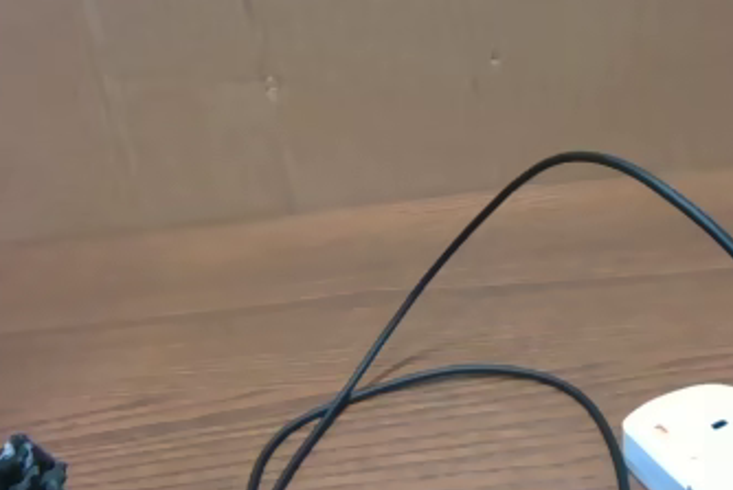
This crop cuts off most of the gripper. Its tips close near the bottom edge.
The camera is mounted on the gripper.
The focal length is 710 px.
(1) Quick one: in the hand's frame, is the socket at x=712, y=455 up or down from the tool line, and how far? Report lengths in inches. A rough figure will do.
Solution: In gripper coordinates, the vertical correction needed to align with the socket at x=712, y=455 is 5 in down.
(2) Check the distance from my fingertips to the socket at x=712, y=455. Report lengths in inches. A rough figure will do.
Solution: The distance from the fingertips to the socket at x=712, y=455 is 9 in.
